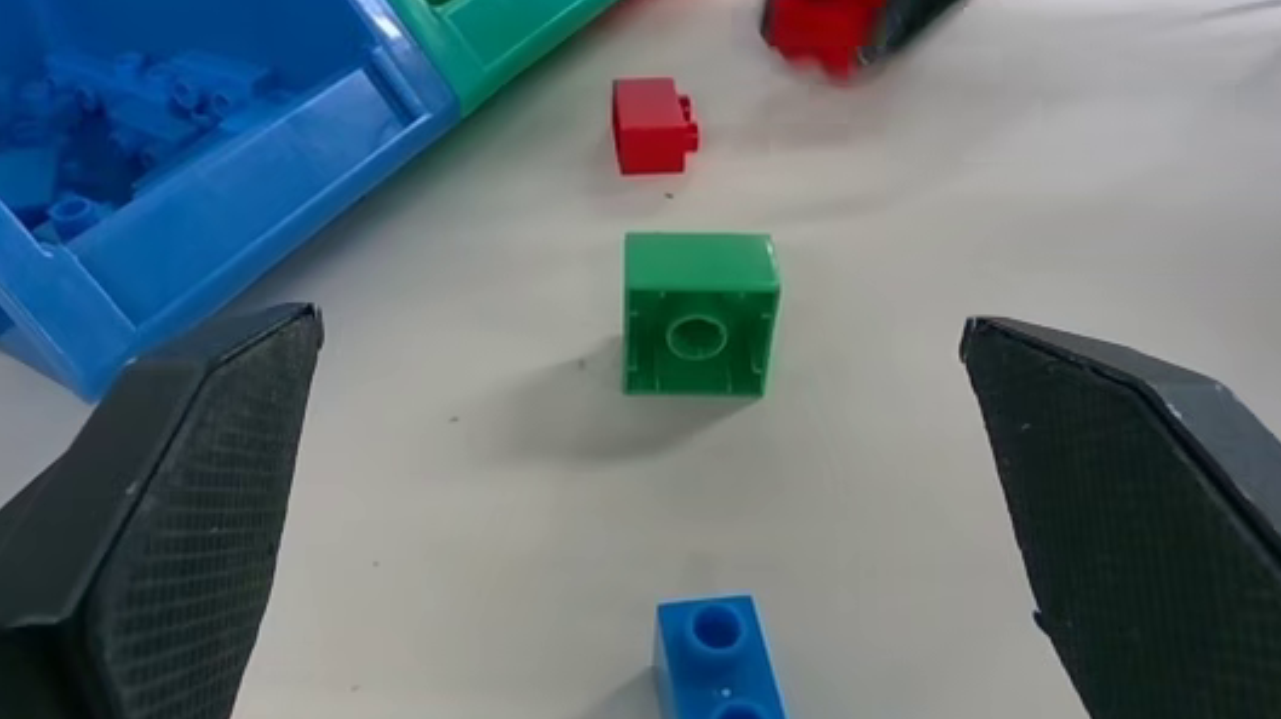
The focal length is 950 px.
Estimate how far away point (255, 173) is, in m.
0.218
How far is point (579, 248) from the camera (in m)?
0.257
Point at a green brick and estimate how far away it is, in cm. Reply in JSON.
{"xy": [703, 291], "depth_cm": 19.8}
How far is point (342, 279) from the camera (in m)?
0.251
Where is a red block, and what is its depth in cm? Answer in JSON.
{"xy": [655, 119], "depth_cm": 28.3}
